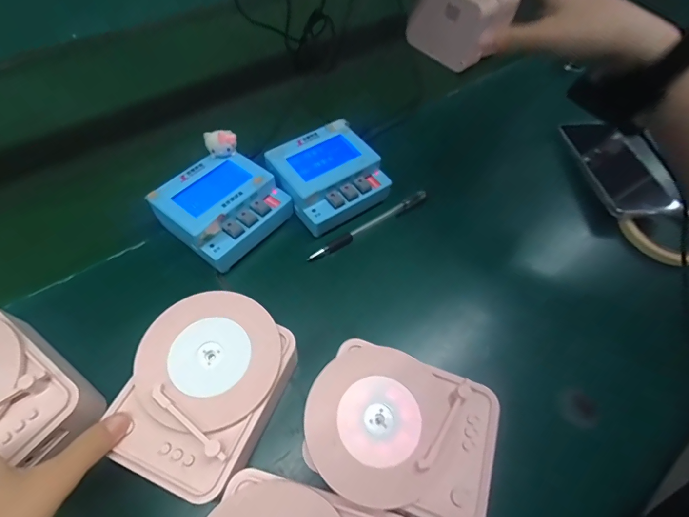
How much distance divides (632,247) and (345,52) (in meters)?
0.449

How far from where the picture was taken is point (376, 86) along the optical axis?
56.0cm

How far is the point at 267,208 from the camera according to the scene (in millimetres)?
370

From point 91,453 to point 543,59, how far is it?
1.512ft

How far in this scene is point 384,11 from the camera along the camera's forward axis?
515 mm

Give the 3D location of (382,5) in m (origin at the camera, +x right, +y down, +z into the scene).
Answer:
(0.052, -0.347, 0.511)

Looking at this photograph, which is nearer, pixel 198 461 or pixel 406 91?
pixel 198 461

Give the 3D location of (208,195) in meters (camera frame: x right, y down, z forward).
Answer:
(-0.133, -0.061, 0.363)

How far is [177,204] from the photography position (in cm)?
35.3

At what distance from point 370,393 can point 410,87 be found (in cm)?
45.9

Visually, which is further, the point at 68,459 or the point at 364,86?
the point at 364,86

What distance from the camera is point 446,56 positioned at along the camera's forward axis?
61.4 cm

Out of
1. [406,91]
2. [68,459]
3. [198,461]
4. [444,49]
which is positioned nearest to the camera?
[68,459]

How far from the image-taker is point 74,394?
0.857 ft

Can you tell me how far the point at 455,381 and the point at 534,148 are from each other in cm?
36.1

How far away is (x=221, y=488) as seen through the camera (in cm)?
23.7

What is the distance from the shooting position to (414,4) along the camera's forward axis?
0.602m

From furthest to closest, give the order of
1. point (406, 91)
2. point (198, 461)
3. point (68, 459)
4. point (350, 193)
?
point (406, 91), point (350, 193), point (198, 461), point (68, 459)

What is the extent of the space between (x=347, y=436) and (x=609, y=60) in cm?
34.9

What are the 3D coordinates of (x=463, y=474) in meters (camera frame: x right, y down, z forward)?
(0.080, 0.145, 0.250)

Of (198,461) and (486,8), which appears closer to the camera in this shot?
(198,461)

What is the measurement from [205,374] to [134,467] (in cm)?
6.8

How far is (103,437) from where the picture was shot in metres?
0.234
